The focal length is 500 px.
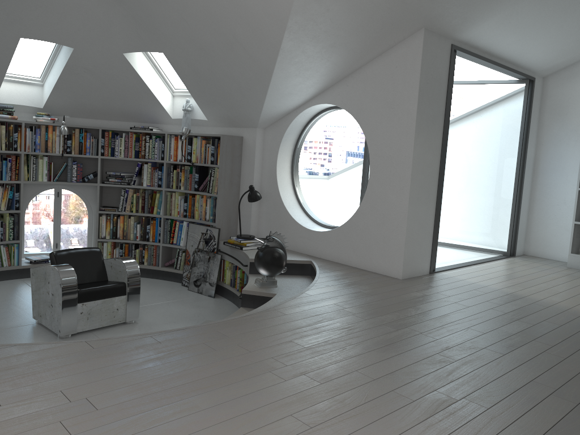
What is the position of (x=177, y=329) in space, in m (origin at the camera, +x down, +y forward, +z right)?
(0.81, 3.18, -0.72)

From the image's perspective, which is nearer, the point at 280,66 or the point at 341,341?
the point at 341,341

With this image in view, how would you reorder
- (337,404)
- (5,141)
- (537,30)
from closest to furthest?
(337,404), (537,30), (5,141)

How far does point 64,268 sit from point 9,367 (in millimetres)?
2333

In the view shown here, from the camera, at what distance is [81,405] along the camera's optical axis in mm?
2186

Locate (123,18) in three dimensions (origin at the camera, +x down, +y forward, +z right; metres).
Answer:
(-2.00, 5.46, -1.81)

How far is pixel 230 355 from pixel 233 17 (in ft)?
9.97

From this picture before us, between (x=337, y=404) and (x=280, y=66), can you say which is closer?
(x=337, y=404)

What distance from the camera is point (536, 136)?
6.91 metres

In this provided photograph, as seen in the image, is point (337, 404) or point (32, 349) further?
point (32, 349)

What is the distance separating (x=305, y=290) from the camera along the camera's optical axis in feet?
14.2

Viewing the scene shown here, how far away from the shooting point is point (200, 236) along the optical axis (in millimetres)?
6609

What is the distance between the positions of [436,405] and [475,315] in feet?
5.60

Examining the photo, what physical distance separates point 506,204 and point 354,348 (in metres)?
26.3

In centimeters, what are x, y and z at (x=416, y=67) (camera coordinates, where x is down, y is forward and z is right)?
(-130, 486, 122)

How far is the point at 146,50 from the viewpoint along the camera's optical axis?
230 inches

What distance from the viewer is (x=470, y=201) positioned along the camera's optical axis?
90.0 feet

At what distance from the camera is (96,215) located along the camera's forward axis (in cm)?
693

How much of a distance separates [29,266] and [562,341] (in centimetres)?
619

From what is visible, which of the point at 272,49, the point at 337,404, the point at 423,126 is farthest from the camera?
the point at 423,126

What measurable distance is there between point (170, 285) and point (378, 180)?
3247 millimetres

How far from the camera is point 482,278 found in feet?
17.5

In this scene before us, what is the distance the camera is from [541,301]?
4.53 m
